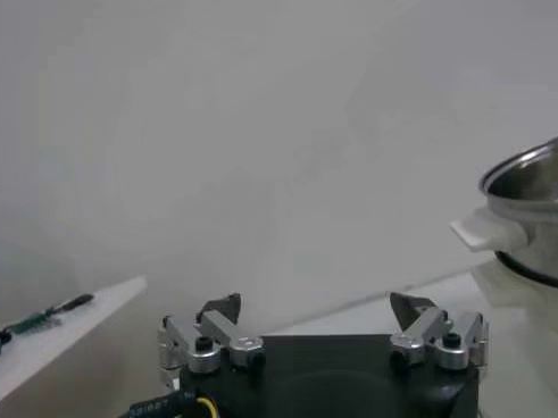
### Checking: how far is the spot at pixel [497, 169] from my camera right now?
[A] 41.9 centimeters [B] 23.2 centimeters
A

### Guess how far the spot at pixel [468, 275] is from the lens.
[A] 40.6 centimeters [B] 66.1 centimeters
B

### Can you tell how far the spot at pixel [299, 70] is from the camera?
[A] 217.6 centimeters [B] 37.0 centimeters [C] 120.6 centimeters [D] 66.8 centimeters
D

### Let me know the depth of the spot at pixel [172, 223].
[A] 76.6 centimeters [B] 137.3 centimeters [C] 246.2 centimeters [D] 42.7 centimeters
A

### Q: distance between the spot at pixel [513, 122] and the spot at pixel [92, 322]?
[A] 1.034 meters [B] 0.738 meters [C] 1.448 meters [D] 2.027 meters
B

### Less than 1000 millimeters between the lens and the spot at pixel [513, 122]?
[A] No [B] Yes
B

